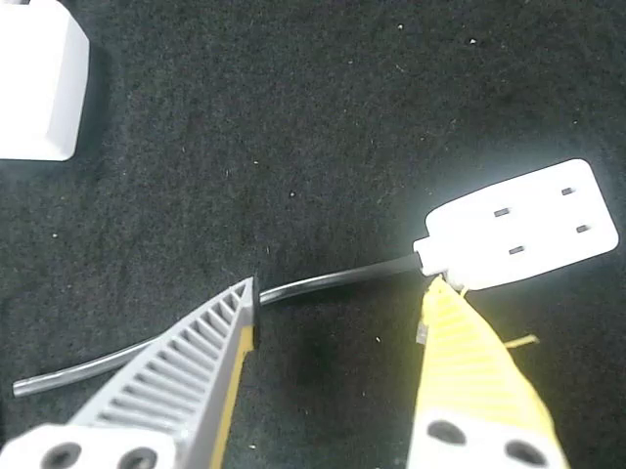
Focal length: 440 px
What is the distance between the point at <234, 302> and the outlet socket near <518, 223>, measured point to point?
Around 8.8 cm
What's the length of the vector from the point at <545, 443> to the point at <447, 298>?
Around 4.8 cm
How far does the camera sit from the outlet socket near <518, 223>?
Around 13.5 cm
